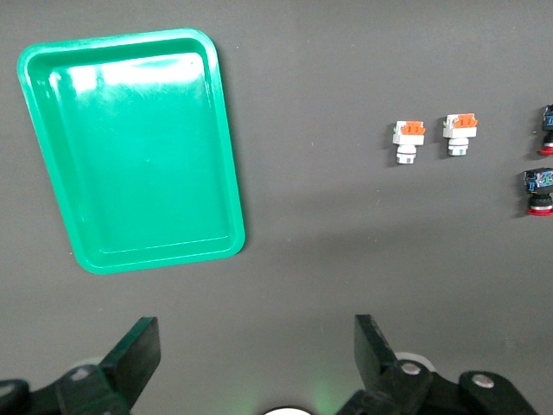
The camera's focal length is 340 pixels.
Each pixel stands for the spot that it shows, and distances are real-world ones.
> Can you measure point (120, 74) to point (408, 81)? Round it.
42 cm.
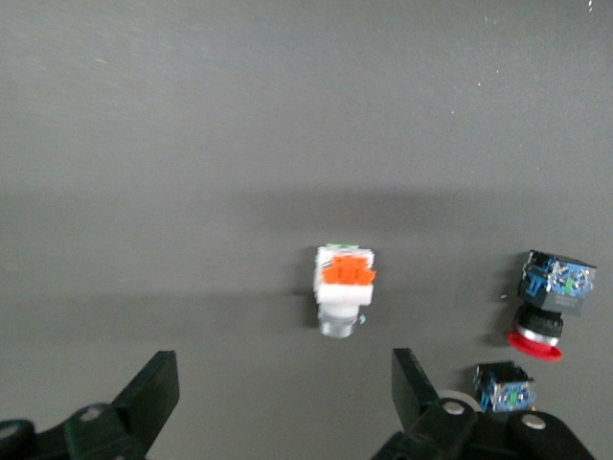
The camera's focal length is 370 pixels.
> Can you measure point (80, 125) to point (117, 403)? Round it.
19 cm.
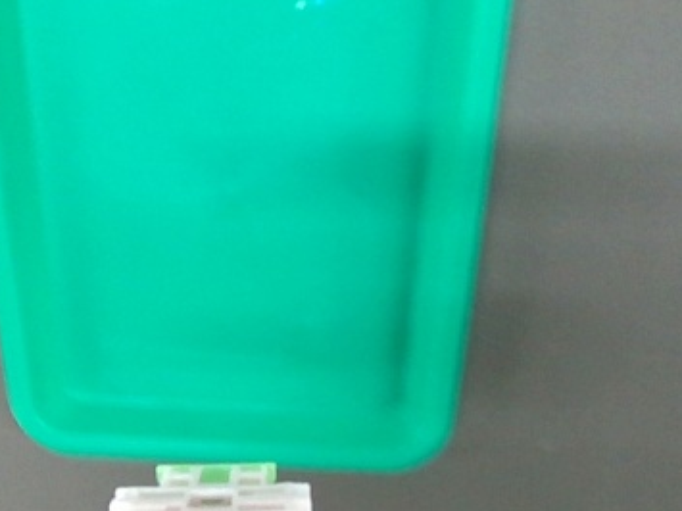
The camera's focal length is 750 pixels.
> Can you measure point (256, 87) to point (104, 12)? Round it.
8 cm.
